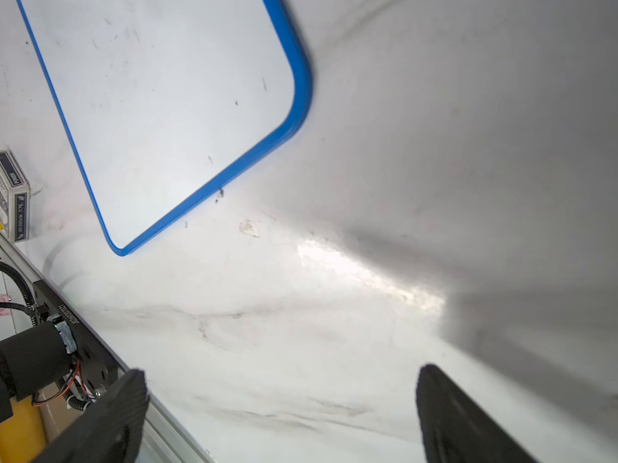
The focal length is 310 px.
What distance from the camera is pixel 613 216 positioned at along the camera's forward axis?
8.6 centimetres

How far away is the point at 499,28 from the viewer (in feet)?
0.284

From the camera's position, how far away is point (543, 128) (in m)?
0.088

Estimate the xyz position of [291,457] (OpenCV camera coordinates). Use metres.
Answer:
(-0.011, 0.118, 0.176)

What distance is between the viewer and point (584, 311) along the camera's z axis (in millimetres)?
94

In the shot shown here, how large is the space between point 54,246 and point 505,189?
41.1cm

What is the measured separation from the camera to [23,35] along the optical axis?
24.3 cm

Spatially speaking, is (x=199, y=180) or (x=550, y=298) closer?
(x=550, y=298)

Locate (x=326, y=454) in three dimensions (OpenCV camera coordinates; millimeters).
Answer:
(8, 105, 160)

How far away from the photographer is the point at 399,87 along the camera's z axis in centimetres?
10.2

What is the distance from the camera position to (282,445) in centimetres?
17.8

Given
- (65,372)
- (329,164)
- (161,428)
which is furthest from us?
(65,372)

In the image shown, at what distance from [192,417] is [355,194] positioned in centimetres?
21.1

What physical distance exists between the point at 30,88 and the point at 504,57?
369 mm

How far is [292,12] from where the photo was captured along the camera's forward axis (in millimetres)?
114

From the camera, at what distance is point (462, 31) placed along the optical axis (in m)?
0.090

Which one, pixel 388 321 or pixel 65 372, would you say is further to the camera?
pixel 65 372

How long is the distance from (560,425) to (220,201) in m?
0.152

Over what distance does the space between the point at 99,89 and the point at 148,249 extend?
0.353 feet

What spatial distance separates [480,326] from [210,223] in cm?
12.9

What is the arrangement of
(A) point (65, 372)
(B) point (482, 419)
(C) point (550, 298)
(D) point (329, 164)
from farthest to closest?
(A) point (65, 372) > (D) point (329, 164) > (C) point (550, 298) > (B) point (482, 419)

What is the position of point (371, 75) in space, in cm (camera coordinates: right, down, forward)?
(2.1, -5.0, 10.5)

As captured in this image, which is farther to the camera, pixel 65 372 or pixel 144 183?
pixel 65 372
